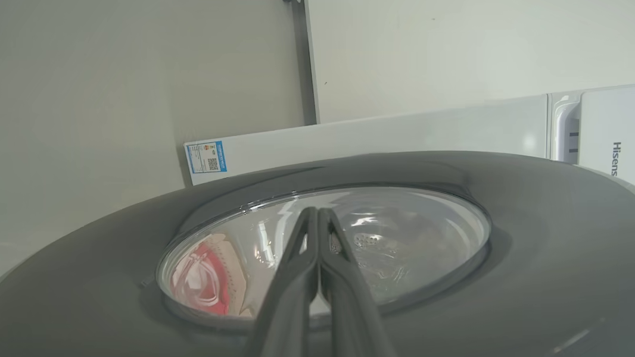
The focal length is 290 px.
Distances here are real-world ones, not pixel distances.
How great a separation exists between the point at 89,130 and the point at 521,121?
2.252 feet

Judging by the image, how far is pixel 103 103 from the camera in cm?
51.8

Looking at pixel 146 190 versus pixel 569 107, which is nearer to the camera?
pixel 569 107

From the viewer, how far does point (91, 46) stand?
0.500 metres

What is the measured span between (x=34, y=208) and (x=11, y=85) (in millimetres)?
179

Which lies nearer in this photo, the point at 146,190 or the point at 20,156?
the point at 20,156

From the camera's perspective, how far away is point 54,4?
44.4 cm

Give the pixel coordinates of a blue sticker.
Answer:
(207, 157)

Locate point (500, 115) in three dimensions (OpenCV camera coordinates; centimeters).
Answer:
(25.9, -9.0, 41.2)

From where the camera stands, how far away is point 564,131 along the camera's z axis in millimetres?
390

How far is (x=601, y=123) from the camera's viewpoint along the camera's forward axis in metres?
0.370

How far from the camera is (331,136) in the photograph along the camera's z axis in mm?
490

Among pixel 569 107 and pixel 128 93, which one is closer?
pixel 569 107

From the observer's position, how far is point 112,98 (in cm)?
53.5

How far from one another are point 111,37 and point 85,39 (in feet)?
0.179

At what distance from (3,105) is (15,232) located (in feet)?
0.587

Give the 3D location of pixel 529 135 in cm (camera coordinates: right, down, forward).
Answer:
(29.8, -6.1, 40.6)

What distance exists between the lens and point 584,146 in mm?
384
